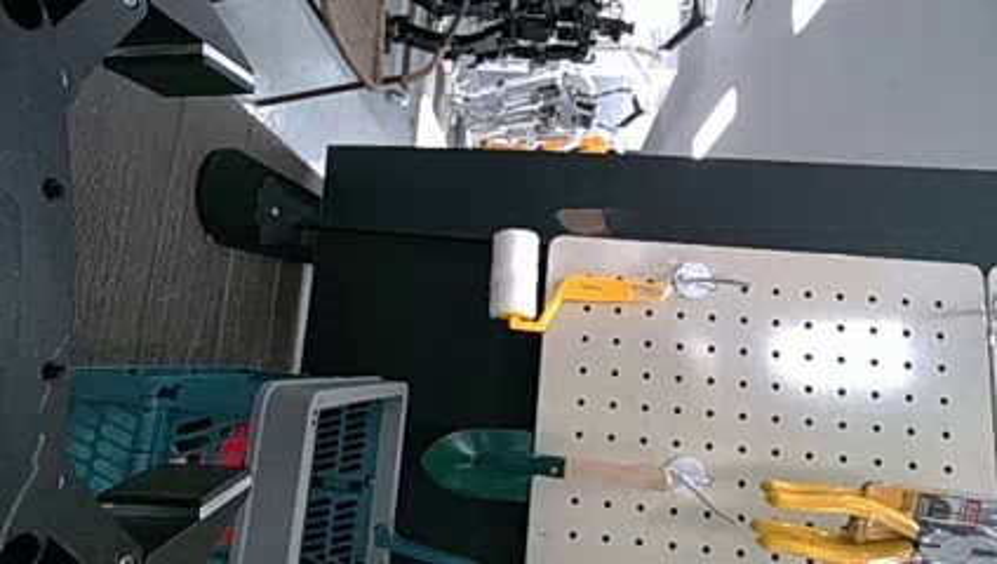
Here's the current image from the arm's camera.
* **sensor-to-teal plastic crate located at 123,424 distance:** 26.1 cm.
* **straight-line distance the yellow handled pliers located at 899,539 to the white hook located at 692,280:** 23.4 cm.
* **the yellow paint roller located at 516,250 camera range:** 45.5 cm.
